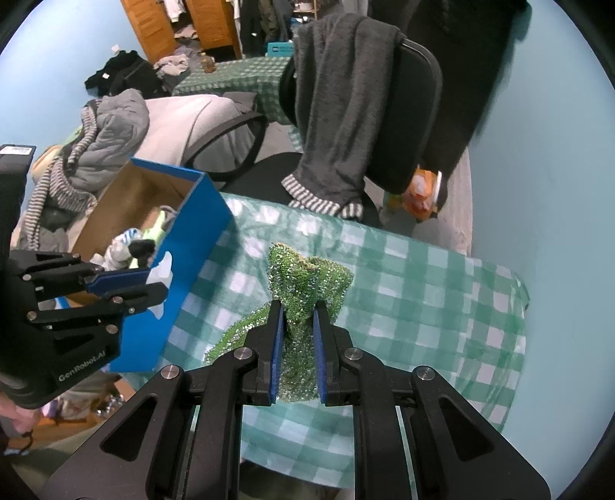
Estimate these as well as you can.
The green sequinned cloth located at 304,281 from the spot at 381,343, distance? (Unit: centimeters) Reply in plain English.

The segment joining the green sequinned cloth located at 304,281 and the spot at 381,343 has a length of 23.8 cm.

From the camera's point of view, how much farther is the spot at 372,84 than the green sequinned cloth located at 304,281? (Unit: centimeters) Reply in plain English.

The spot at 372,84 is more remote from the camera than the green sequinned cloth located at 304,281 by 28.4 cm.

what is distance of the spot at 261,179 to the camera
(Unit: centimeters) Reply in plain English.

In camera coordinates, the spot at 261,179 has a depth of 71.4 cm.

Range to the spot at 219,148? (Unit: centimeters) Reply in plain English.

In this image, the depth of the spot at 219,148 is roughly 112.5 cm.

Distance of the spot at 148,97 from the lens? (Unit: centimeters) Reply in plain English.

The camera depth at the spot at 148,97 is 138.6 cm.

At what distance from the camera does the spot at 381,343 appear? (Unit: centimeters) Reply in plain English.

In this image, the depth of the spot at 381,343 is roughly 28.8 cm.

Can you tell how far the spot at 357,159 is from the camera? (Unit: centimeters) Reply in plain English.

The range from the camera to the spot at 357,159 is 54.1 cm.

What distance separates the spot at 209,140 from the camera? (Unit: centimeters) Reply in plain English.

By my estimate, the spot at 209,140 is 60.1 cm from the camera.

